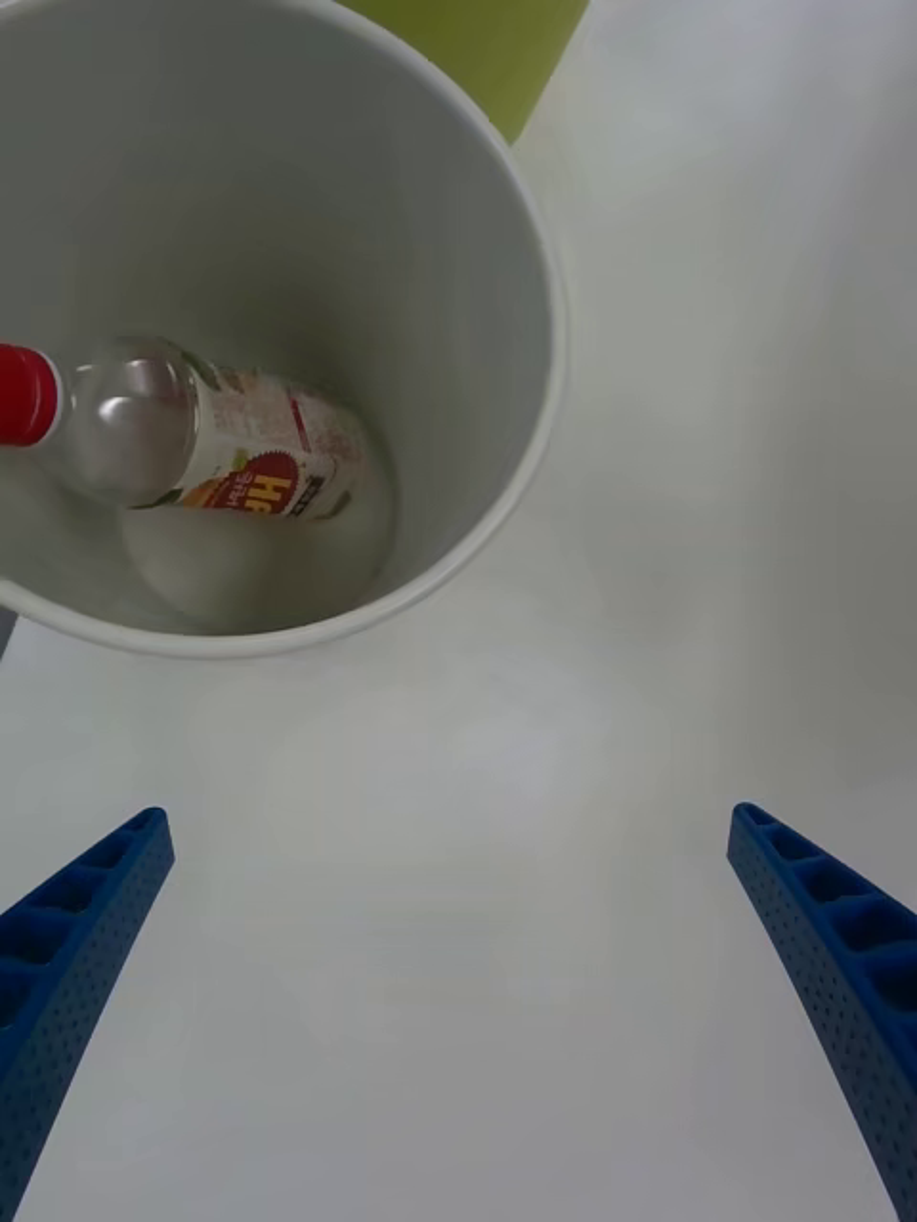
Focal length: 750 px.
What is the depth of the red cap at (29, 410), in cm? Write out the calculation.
Real size ≈ 3.0 cm
Endpoints: (29, 350), (29, 443)
Size in pixels = 443 - 350 = 93 px
Distance from the camera = focal length × real size / size in pixels = 750 × 3.0 / 93 = 24.2 cm
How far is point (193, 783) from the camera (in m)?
0.409
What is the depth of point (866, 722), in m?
0.500
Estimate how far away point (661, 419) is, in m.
0.496
